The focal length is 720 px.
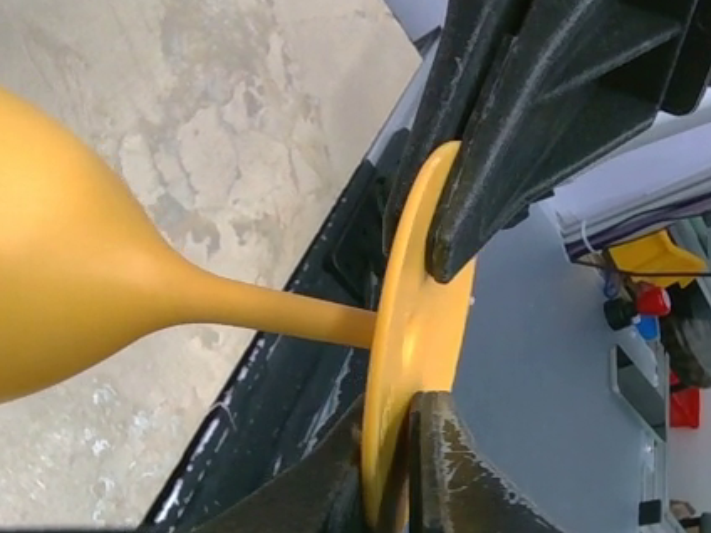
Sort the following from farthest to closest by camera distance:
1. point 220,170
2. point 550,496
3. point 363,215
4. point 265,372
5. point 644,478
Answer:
point 644,478
point 550,496
point 363,215
point 220,170
point 265,372

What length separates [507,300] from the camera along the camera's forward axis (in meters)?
0.71

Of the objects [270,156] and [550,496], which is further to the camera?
[550,496]

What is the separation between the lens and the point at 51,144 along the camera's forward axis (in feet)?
0.45

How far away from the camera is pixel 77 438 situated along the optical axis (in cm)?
35.0

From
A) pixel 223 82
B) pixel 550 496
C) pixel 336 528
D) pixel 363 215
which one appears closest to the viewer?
pixel 336 528

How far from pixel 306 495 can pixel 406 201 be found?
0.05 m

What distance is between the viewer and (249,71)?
0.54 m

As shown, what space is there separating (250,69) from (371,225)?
0.472 ft

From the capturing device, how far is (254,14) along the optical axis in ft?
1.85

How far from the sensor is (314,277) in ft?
1.68

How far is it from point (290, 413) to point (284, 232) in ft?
0.42

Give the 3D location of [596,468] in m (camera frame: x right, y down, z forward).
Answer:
(0.256, 0.215, 0.735)

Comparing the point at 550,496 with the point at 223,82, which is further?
the point at 550,496

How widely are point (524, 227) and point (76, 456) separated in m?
0.57

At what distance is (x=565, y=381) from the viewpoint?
74.8 centimetres

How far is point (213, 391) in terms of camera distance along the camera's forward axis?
0.42m

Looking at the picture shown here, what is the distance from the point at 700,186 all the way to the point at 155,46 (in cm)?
60.3

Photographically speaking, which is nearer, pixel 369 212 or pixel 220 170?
pixel 220 170

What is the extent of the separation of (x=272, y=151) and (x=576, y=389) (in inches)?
17.13

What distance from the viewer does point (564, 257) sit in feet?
2.83

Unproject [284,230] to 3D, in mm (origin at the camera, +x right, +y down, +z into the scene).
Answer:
(-47, -24, 507)

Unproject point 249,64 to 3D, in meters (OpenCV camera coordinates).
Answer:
(-0.075, -0.146, 0.538)
